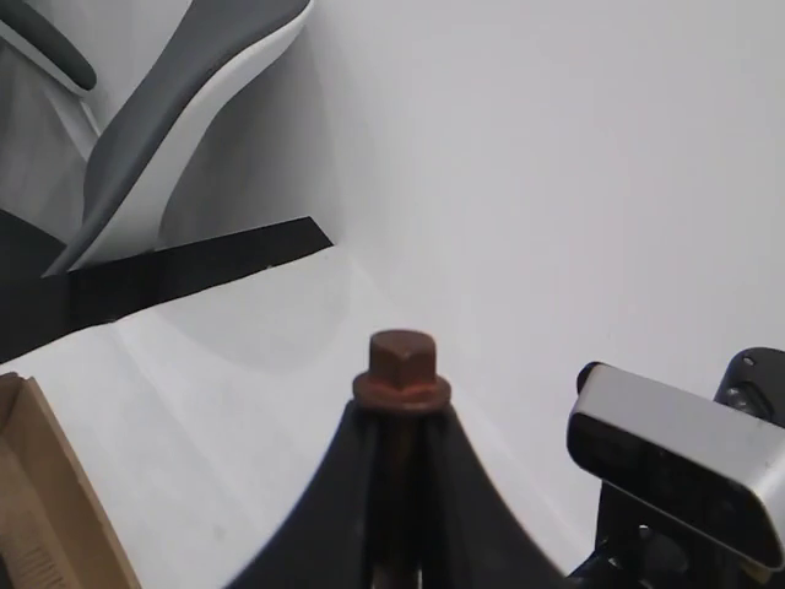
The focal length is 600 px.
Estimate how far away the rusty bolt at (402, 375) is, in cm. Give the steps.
Actual span ~ 1.5 cm
Edge pixels: (402, 330), (402, 412)
Span in the image = 412 - 330 = 82 px
Depth = focal length * actual span / span in the image = 600 * 1.5 / 82 = 11.0 cm
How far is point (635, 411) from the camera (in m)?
0.172
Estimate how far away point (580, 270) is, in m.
0.528
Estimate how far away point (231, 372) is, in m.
0.486
